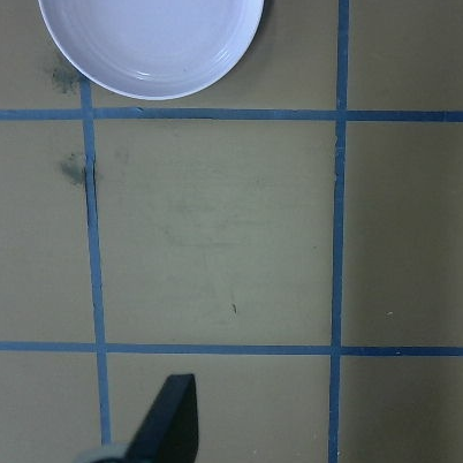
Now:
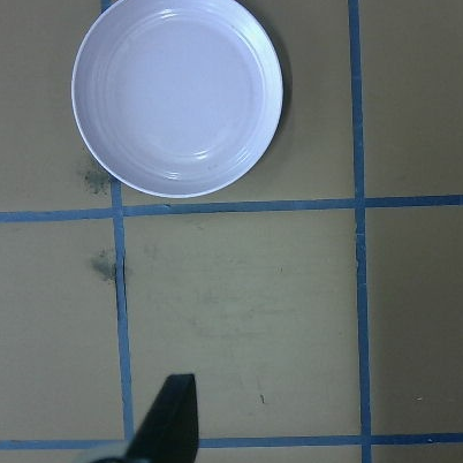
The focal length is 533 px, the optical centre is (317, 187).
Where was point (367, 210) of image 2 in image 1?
[349, 123]
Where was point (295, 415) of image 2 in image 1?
[267, 324]
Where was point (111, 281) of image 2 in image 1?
[80, 186]
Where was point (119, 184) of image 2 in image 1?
[88, 84]
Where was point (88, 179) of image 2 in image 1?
[55, 76]
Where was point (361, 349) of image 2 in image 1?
[335, 263]
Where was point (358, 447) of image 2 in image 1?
[328, 357]
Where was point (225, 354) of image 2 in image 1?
[198, 263]
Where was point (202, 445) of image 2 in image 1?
[173, 350]
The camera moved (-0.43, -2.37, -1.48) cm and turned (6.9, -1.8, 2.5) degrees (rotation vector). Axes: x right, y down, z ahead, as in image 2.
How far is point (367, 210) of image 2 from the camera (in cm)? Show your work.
In image 1: (349, 123)
Lens distortion: small
Without the rotation = (349, 123) rotated by (-6.9, 1.8, -2.5) degrees = (364, 186)
Disparity in y = 186 - 210 = -24 px
Pixels from centre = 186 - 187 = -1 px
Depth = (focal length * move down - pixels from centre * move ahead) / disparity = (533 * (-2.37) - (-1) * (-1.48)) / (-24) = (-1263.21 - 1.48) / (-24) = -1264.69 / (-24) = 52.7 cm
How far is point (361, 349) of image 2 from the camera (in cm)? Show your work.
In image 1: (335, 263)
Lens distortion: small
Without the rotation = (335, 263) rotated by (-6.9, 1.8, -2.5) degrees = (357, 329)
Disparity in y = 329 - 349 = -20 px
Pixels from centre = 329 - 187 = 142 px
Depth = (focal length * move down - pixels from centre * move ahead) / disparity = (533 * (-2.37) - 142 * (-1.48)) / (-20) = (-1263.21 - (-210.16)) / (-20) = -1053.05 / (-20) = 52.7 cm
